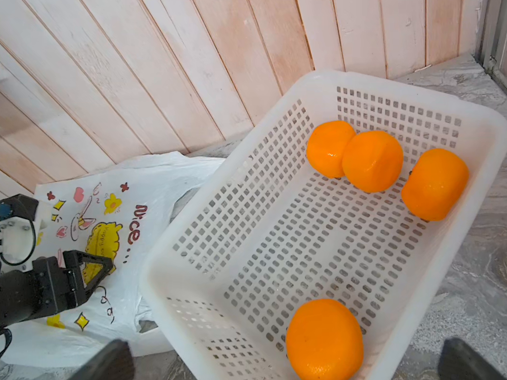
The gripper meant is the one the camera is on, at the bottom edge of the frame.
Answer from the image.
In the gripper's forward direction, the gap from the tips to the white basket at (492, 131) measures 236 mm.
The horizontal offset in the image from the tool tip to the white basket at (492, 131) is 197 mm right.
